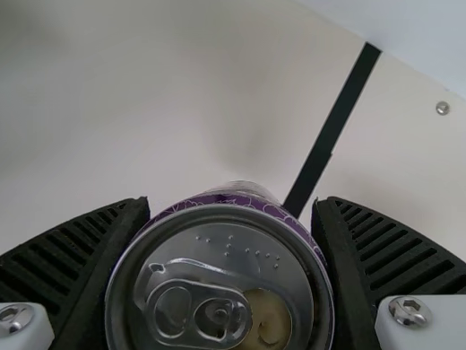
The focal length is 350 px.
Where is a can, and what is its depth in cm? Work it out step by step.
Location: (219, 301)
Opposite edges: (107, 290), (331, 290)
Size in pixels = 331 - 107 = 224 px
True size ≈ 5.3 cm
Depth = focal length · true size / size in pixels = 350 · 5.3 / 224 = 8.3 cm
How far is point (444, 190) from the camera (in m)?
0.339
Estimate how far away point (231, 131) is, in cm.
32.3
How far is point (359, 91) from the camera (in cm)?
33.7
